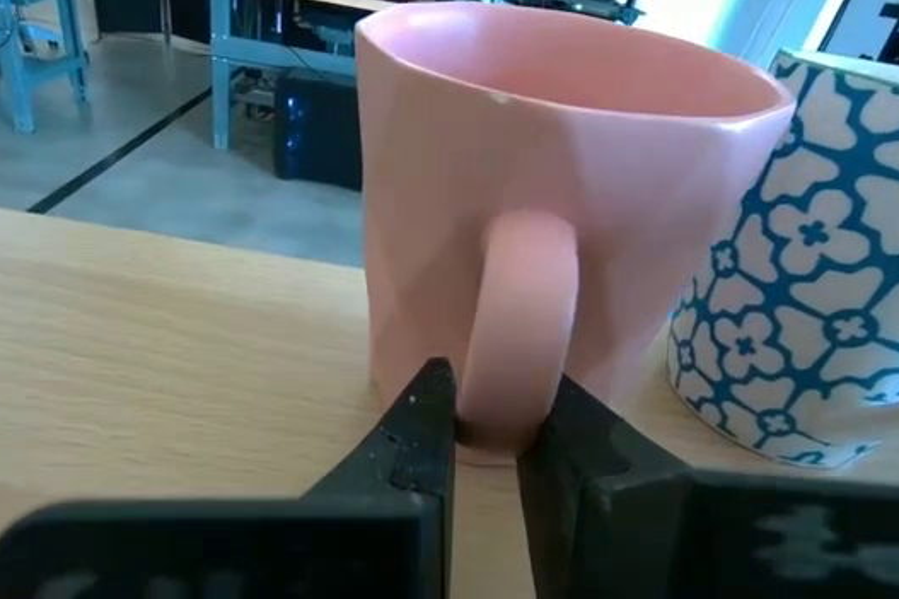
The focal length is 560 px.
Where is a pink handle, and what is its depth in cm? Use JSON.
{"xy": [521, 331], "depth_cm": 8.2}
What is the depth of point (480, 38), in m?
0.151
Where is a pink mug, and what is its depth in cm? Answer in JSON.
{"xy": [570, 135], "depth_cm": 8.6}
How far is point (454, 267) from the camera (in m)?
0.106
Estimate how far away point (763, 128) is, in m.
0.094
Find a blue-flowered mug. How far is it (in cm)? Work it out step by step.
Position in the image: (817, 337)
Edges: (817, 53), (817, 466)
Apparent size = 466 - 53 = 413 px
Physical size: about 11.4 cm
Distance from the camera = focal length * physical size / apparent size = 560 * 11.4 / 413 = 15.5 cm
